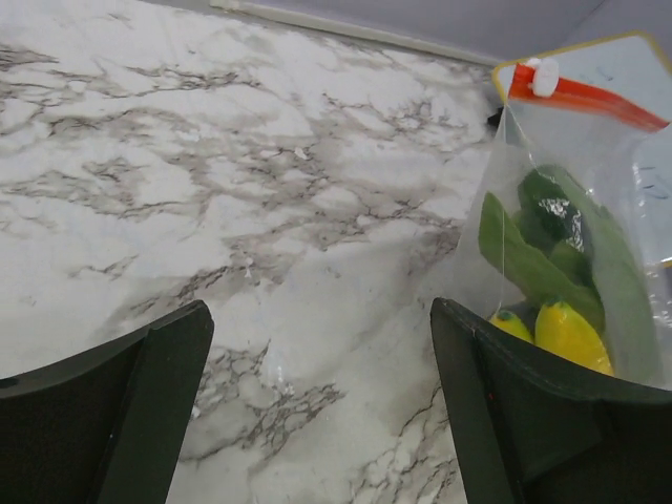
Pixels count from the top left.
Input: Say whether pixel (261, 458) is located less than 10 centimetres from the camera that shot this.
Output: No
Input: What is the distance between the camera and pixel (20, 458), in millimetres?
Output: About 60 millimetres from the camera.
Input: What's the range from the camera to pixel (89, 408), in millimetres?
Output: The camera is 76 millimetres from pixel (89, 408).
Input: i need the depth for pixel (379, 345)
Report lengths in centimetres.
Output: The camera is 29 centimetres from pixel (379, 345).
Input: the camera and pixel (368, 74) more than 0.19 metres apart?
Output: Yes
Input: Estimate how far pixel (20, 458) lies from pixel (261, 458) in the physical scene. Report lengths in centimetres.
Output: Close to 18 centimetres.
